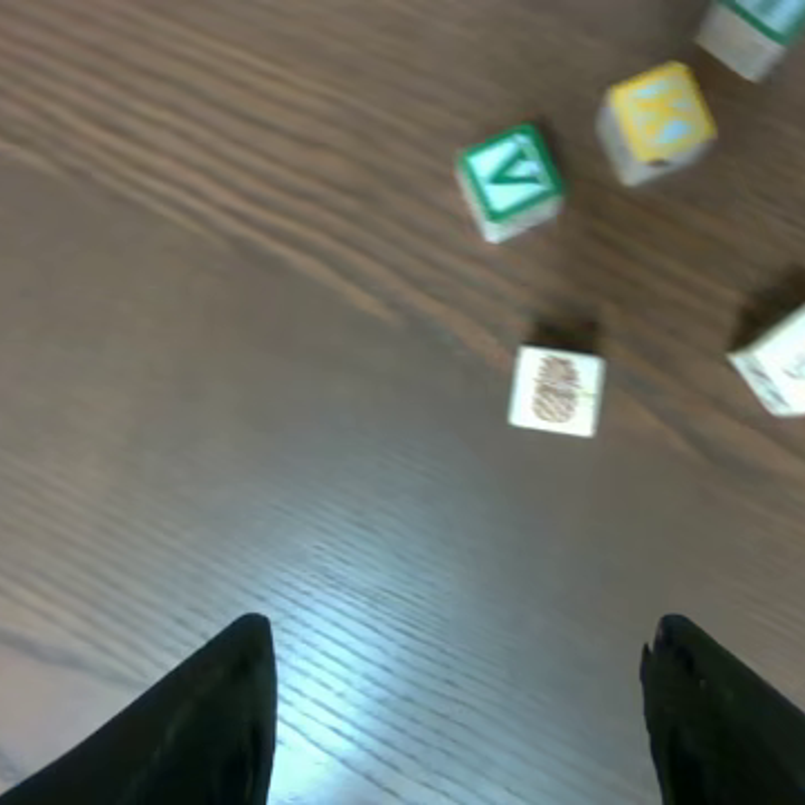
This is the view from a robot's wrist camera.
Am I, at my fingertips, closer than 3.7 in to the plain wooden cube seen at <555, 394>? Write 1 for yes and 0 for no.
0
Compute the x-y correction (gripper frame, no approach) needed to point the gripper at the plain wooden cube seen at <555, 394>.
right: 1.5 in, then down: 1.7 in
